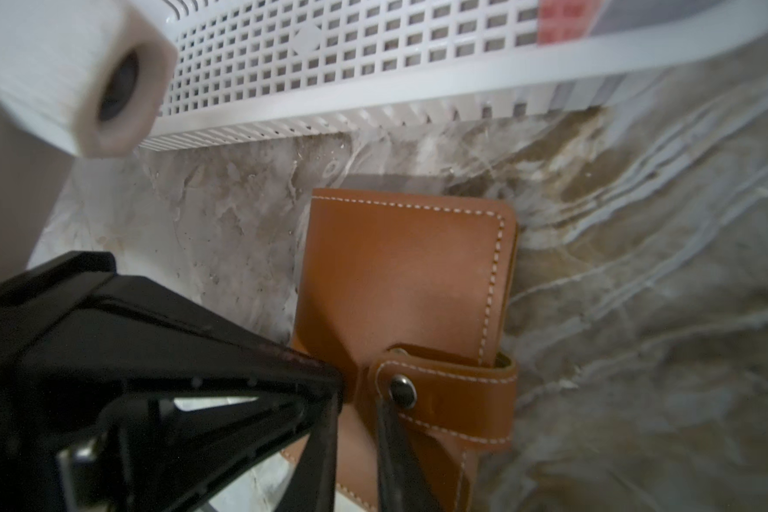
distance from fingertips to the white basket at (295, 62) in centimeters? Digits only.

14.5

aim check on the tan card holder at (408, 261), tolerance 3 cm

no

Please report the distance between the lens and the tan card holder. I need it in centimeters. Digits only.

9.4

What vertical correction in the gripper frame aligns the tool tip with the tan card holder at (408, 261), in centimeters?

up 4.2

